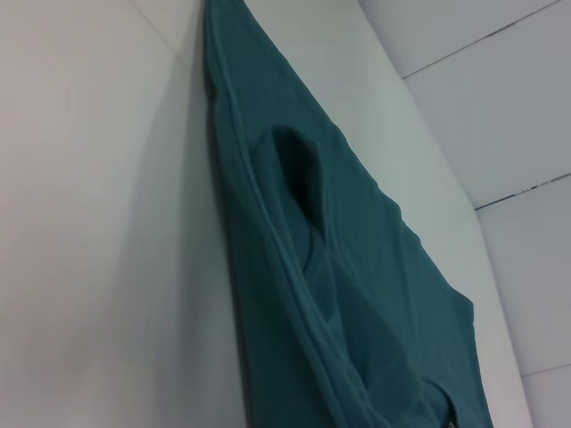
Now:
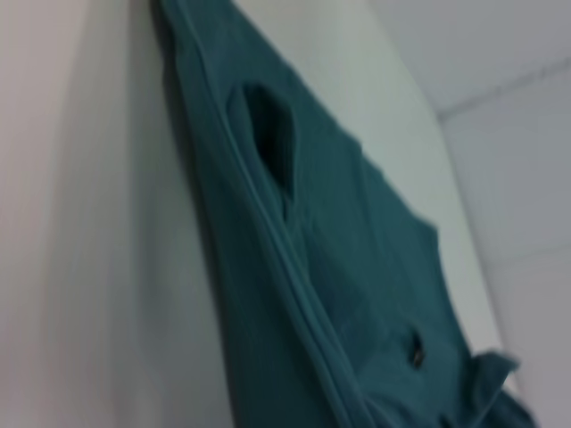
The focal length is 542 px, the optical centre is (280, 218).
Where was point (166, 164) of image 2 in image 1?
[211, 255]
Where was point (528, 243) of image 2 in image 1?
out of view
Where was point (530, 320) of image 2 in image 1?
out of view
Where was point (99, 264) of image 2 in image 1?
[136, 362]
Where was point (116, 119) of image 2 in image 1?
[167, 208]
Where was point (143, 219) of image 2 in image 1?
[184, 314]
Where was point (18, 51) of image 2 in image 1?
[80, 139]
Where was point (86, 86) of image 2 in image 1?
[141, 175]
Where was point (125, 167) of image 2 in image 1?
[171, 257]
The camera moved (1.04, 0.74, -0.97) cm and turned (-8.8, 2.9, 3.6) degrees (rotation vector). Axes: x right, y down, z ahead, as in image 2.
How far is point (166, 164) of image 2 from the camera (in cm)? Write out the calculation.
Same point in image 1: (211, 255)
Lens distortion: small
Corrected for the turn = (211, 255) rotated by (8.8, -2.9, -3.6) degrees = (183, 177)
Shift in x = 183 - 166 = 17 px
Pixels from centre = 183 - 280 = -97 px
Depth = (focal length * move right - pixels from centre * move ahead) / shift = (542 * 1.04 - (-97) * (-0.97)) / 17 = (563.68 - 94.09) / 17 = 469.59 / 17 = 27.6 cm
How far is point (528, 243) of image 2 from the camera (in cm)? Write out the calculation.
Same point in image 1: out of view, so can't triangulate
Estimated depth: about 94.6 cm
